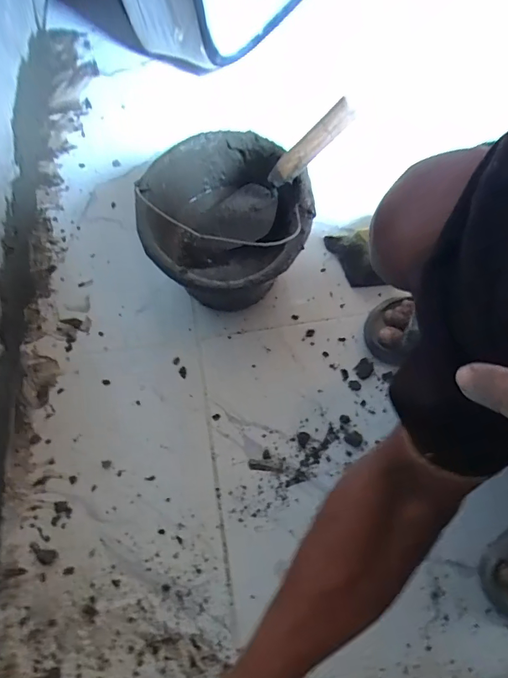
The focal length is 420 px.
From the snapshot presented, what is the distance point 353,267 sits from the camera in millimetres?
673

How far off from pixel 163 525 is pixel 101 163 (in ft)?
2.057

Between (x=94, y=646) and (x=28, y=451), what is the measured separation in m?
0.245

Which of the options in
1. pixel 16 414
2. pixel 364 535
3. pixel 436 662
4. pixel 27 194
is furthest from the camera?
pixel 27 194

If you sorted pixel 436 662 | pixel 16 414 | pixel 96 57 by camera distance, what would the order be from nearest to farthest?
pixel 436 662, pixel 16 414, pixel 96 57

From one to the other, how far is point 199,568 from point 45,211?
606mm

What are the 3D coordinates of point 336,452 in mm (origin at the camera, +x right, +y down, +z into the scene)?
(111, 153, 573)

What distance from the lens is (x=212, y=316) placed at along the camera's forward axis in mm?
641

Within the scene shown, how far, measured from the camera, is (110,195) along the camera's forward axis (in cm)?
72.4

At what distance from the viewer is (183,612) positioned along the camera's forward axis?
496 millimetres

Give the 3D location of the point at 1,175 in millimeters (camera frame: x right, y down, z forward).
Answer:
(-357, -230, 598)

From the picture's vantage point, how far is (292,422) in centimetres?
58.6

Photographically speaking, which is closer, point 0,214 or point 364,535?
point 364,535

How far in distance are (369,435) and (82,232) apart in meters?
0.549

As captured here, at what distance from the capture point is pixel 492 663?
48.2 cm

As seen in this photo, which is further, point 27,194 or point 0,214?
point 27,194

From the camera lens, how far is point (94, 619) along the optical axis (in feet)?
1.608

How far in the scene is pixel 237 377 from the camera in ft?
2.007

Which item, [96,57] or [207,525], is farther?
[96,57]

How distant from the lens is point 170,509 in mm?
538

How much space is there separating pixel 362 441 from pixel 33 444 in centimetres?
44.1

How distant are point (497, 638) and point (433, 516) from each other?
0.313 metres

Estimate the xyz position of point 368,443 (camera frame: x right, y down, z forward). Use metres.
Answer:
(0.154, 0.142, 0.571)
